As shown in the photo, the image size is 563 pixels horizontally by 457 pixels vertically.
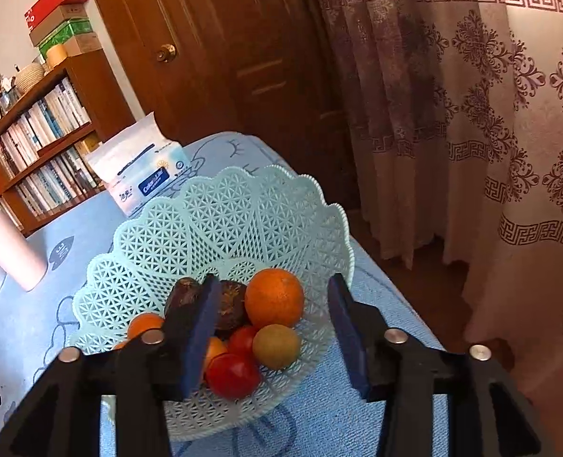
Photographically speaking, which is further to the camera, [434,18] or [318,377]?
[434,18]

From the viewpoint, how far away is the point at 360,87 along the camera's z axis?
2.290 ft

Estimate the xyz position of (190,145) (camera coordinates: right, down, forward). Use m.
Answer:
(-0.158, -0.144, 0.478)

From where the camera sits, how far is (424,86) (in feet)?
2.023

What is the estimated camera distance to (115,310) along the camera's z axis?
21.0 centimetres

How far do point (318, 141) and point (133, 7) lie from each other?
3.064 ft

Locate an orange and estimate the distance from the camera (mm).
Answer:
(274,298), 162 mm

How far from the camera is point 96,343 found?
173 mm

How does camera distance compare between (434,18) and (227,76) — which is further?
(227,76)

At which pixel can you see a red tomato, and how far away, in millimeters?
(233, 374), 136 millimeters

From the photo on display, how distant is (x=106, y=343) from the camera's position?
0.179m

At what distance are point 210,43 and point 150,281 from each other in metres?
0.974

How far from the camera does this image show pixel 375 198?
3.106 feet

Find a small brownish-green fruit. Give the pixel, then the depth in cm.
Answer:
(276, 345), 14.3 cm

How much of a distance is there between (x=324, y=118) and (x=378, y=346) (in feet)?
3.685

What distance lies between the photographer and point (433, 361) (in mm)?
71

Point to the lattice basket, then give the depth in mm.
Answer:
(227, 219), 260 mm

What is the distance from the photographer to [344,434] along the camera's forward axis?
4.94 inches

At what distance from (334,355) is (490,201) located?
559 millimetres

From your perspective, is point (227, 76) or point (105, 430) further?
point (227, 76)

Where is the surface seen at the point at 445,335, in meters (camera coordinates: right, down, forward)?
(0.490, 0.328, 0.731)
